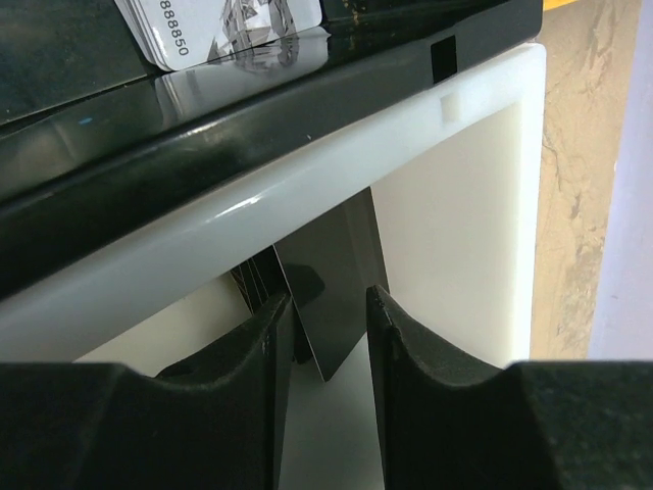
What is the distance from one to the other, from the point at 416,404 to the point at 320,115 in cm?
4.6

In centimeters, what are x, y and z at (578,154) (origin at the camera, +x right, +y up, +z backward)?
(18.4, 7.2, -29.7)

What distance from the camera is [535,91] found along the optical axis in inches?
3.71

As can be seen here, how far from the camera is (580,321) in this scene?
430 mm

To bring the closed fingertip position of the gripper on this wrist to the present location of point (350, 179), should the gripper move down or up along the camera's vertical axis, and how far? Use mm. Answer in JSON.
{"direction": "up", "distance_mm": 28}

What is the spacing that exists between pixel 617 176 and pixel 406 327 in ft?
1.201

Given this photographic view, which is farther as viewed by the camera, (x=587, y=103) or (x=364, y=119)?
(x=587, y=103)

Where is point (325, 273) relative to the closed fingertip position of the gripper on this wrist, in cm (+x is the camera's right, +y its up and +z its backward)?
(-0.2, 0.7, -0.3)

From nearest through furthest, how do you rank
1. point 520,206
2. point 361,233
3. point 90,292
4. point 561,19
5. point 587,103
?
point 90,292, point 520,206, point 361,233, point 561,19, point 587,103

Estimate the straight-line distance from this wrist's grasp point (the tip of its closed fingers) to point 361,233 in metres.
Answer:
0.028

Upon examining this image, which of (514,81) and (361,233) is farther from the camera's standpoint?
(361,233)

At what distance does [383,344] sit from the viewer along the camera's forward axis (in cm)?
9.6

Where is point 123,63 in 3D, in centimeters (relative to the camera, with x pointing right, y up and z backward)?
(-5.6, 5.0, -10.6)

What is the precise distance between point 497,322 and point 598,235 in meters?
0.311

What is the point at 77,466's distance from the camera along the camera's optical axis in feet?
0.098

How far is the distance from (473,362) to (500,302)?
0.210 feet

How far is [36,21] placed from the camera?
93 millimetres

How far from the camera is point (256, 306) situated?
0.149m

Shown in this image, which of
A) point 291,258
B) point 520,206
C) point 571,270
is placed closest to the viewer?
point 520,206

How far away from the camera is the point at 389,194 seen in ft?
0.488

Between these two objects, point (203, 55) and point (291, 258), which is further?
point (291, 258)

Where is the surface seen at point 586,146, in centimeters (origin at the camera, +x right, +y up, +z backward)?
(19.2, 7.9, -30.1)

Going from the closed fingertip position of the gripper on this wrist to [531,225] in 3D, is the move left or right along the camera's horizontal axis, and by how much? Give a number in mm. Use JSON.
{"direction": "right", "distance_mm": 59}

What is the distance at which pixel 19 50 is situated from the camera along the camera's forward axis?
3.66 inches

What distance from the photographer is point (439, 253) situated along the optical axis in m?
0.145

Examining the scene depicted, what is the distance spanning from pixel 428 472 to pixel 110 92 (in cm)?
11.4

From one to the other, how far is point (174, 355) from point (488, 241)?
0.114 metres
